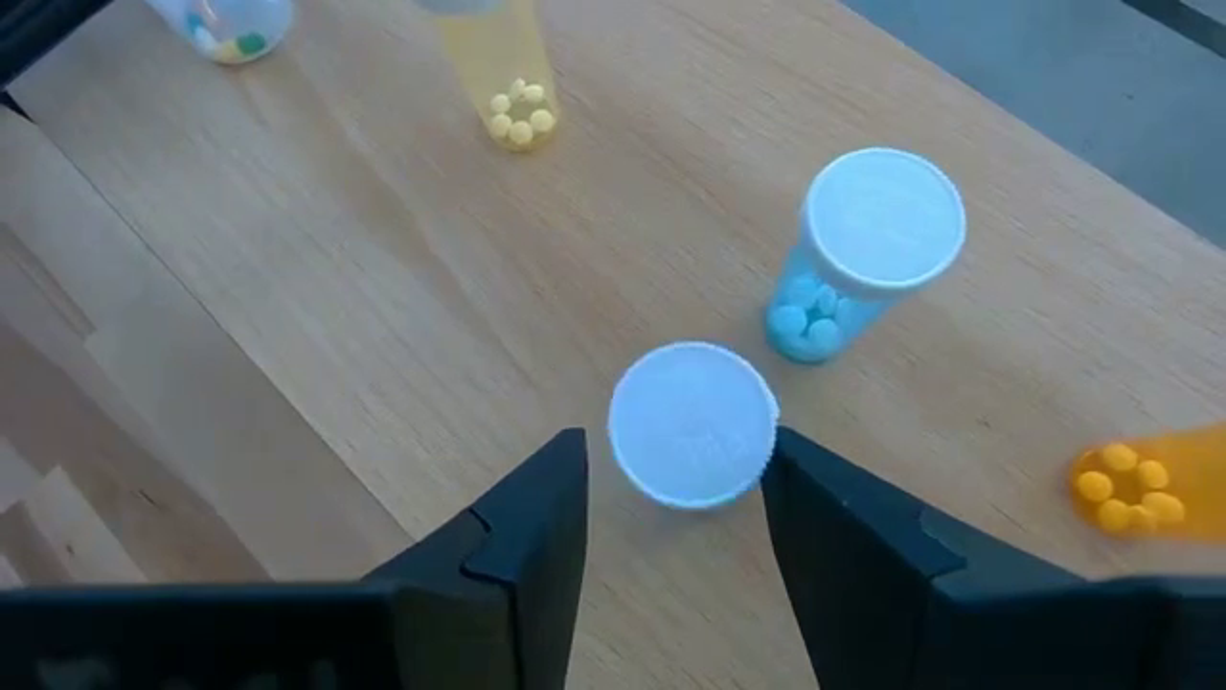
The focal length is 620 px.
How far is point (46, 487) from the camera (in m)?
0.313
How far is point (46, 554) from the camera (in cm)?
30.4
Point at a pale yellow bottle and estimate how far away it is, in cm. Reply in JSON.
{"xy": [491, 35], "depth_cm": 13.7}
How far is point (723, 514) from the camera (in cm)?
15.1
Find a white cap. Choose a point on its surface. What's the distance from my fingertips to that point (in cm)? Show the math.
Where the fingertips would meet: at (686, 450), depth: about 10.9 cm
White cap: at (692, 409), depth: about 9.3 cm
Ahead = object depth - fingertip depth = 9.3 - 10.9 = -1.6 cm
Right of the fingertips: about -0.1 cm
Down from the fingertips: about -0.9 cm
Distance = sqrt(ahead^2 + right^2 + down^2) = sqrt((-1.6)^2 + (-0.1)^2 + (-0.9)^2) = 1.8 cm
